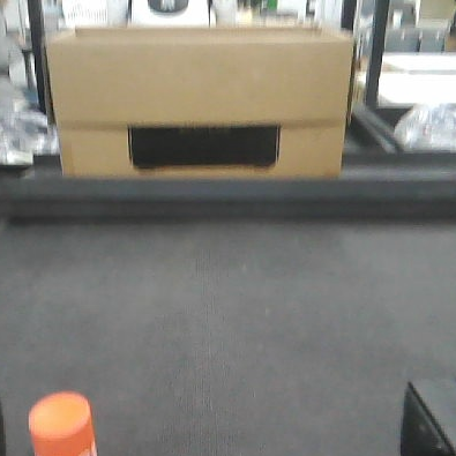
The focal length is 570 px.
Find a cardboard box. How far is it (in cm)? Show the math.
Position in the image: (182, 103)
Edge pixels: (53, 102), (348, 102)
Span in pixels = 348 − 53 = 295 px
Real span ≈ 45.4 cm
Distance = focal length × real span / span in pixels = 570 × 45.4 / 295 = 87.7 cm
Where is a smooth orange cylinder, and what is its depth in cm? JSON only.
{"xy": [60, 420], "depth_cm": 42.7}
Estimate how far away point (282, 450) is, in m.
0.51
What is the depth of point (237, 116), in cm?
89.3
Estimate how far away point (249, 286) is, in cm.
75.7
